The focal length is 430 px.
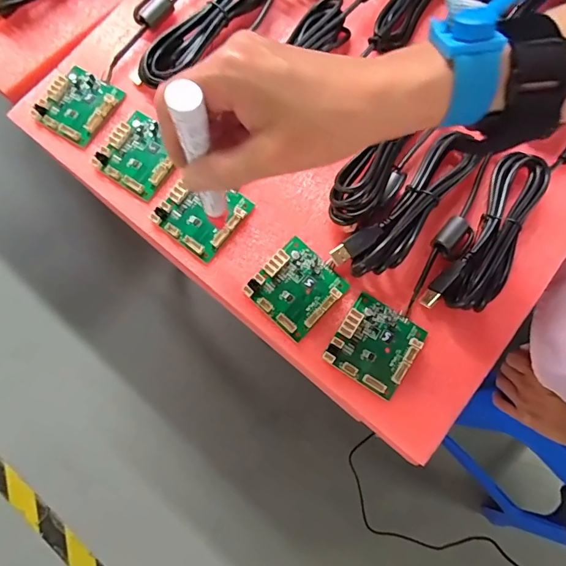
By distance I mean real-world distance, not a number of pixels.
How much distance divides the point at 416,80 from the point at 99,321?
89.6 cm

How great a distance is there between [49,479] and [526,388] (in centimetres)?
84.9

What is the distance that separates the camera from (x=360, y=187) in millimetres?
310

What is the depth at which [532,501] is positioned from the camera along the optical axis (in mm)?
813

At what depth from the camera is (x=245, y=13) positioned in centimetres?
36.2

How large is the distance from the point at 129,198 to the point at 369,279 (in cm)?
19.9

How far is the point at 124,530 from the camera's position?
81.4cm

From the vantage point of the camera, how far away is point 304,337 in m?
0.316

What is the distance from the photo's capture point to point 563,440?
0.436m

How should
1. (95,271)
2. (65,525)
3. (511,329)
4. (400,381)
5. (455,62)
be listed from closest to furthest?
(455,62) → (400,381) → (511,329) → (65,525) → (95,271)

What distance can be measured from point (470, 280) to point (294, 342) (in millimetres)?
138

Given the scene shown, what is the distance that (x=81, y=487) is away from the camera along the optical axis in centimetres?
83.3

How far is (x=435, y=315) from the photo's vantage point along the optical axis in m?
0.331

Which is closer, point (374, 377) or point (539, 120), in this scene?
point (539, 120)

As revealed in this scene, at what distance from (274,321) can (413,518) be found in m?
0.610

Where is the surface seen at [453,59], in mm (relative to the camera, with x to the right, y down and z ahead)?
(69, -91, 175)

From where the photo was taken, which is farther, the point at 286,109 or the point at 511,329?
the point at 511,329

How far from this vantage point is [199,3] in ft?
1.253

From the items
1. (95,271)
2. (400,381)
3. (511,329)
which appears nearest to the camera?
(400,381)

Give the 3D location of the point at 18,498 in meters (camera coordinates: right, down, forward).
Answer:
(-0.506, 0.413, 0.824)

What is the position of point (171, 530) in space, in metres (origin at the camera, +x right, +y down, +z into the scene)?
(-0.211, 0.471, 0.817)

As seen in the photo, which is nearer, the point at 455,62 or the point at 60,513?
the point at 455,62

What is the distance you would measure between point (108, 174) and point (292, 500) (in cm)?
73.9
